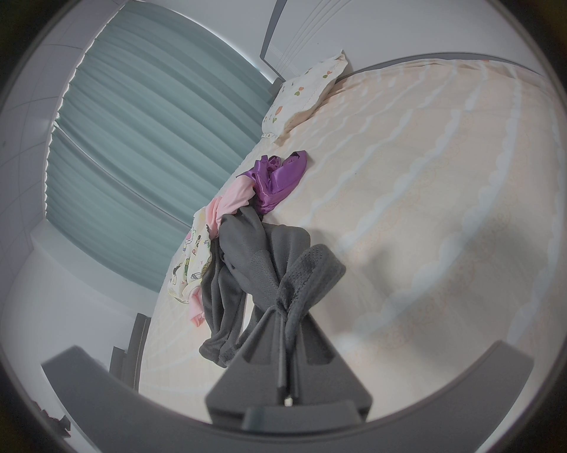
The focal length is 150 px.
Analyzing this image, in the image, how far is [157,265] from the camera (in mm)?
1838

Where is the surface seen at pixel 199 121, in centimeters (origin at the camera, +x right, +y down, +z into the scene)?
(-76.4, -96.2, 111.5)

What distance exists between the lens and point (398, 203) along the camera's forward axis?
12.6 cm

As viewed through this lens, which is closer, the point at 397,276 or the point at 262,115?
the point at 397,276

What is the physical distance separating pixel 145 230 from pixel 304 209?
2159mm

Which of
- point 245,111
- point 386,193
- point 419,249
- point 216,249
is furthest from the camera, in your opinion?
point 245,111

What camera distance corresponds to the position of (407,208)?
11.6 cm

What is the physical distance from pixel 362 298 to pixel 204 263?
11.05 inches

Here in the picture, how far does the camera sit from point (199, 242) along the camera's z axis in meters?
0.313

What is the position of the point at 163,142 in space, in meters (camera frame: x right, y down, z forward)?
(-1.135, -0.796, 1.102)

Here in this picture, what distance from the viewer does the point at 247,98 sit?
113.6 centimetres

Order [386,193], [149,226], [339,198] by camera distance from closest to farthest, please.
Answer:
[386,193] < [339,198] < [149,226]

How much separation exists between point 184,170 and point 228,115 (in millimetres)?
681

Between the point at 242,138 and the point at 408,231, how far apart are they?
5.133 ft

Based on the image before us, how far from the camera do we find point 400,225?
11.5 centimetres

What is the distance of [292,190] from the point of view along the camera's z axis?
0.946 feet

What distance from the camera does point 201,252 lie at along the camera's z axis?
29.5 cm

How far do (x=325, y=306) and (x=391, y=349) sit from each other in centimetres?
6.7

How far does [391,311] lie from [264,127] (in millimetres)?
1050

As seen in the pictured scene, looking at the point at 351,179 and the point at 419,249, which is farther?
the point at 351,179

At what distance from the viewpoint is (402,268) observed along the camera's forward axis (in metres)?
0.098

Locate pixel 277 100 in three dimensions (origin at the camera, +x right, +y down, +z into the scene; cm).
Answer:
(-3.5, -77.7, 77.7)

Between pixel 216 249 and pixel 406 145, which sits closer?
pixel 406 145
